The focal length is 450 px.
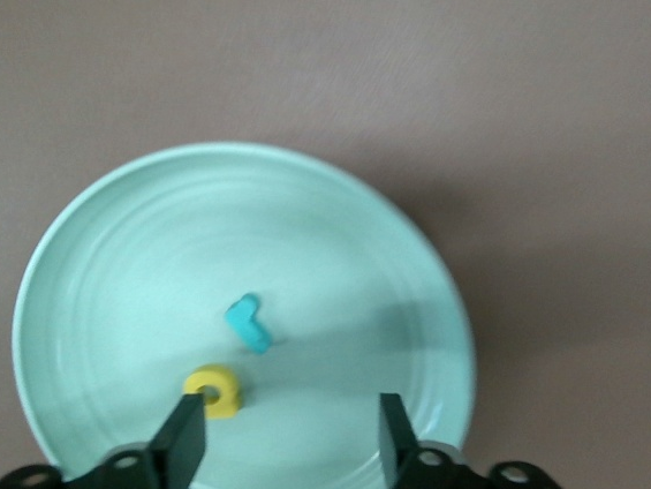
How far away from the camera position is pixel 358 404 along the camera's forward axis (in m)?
0.209

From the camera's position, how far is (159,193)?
188 mm

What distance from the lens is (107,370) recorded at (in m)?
0.212

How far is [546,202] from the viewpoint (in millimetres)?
190

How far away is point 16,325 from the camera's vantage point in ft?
0.621

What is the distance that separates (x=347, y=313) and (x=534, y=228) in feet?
0.291

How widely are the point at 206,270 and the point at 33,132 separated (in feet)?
0.332

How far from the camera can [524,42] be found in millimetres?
178

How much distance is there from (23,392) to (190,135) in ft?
0.450

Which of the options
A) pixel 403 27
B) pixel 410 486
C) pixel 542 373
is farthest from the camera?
pixel 542 373

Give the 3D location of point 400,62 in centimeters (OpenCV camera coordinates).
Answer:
(3.1, -7.4, 18.3)

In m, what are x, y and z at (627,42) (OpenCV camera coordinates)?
(0.118, -0.079, 0.175)

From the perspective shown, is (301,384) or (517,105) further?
(301,384)

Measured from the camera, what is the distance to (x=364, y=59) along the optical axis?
0.184m

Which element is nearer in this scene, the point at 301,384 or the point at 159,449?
the point at 159,449

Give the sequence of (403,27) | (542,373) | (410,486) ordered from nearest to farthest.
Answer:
(410,486), (403,27), (542,373)

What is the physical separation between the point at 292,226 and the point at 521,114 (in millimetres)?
106

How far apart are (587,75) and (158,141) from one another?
0.181 m

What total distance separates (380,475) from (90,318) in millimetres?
154

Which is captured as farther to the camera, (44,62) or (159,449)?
(44,62)

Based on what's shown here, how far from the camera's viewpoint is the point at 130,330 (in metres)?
0.209

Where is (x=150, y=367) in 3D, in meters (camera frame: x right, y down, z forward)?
(-0.084, 0.059, 0.212)

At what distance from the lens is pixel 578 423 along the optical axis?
210 millimetres
